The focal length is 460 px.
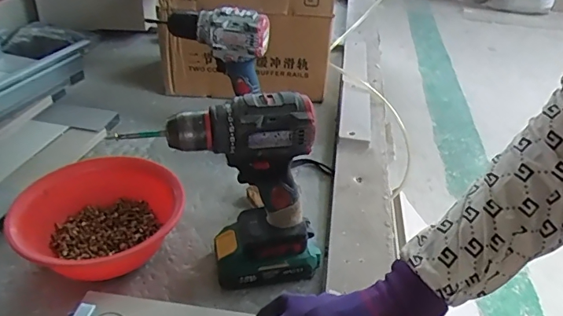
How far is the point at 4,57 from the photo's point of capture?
2.474 ft

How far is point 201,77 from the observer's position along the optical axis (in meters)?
0.82

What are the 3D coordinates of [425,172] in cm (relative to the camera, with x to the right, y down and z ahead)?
(60.1, 6.1, 191.4)

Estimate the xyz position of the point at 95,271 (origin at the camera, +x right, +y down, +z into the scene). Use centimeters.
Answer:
(-19.8, 12.1, 48.7)

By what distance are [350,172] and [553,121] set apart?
358 millimetres

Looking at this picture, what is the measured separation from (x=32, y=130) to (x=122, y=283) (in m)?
0.33

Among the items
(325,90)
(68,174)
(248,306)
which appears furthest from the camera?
(325,90)

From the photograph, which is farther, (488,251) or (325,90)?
(325,90)

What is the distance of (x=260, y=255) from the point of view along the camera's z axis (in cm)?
52.0

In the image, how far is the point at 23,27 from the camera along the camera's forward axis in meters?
0.89

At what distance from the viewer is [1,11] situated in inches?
34.81

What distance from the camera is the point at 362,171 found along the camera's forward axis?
2.327 ft

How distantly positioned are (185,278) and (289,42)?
443 mm

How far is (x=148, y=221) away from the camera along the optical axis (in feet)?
1.92

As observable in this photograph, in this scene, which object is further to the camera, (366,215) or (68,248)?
(366,215)

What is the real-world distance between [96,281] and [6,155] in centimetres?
27.8

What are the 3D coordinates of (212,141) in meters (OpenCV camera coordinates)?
(-0.066, -0.015, 0.437)

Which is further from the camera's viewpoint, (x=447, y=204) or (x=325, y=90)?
(x=447, y=204)

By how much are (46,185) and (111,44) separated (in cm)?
45.3

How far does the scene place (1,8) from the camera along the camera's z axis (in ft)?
2.89

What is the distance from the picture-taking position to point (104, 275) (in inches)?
19.88

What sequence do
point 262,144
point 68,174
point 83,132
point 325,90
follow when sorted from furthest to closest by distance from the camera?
point 325,90, point 83,132, point 68,174, point 262,144

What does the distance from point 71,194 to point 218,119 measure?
0.892ft
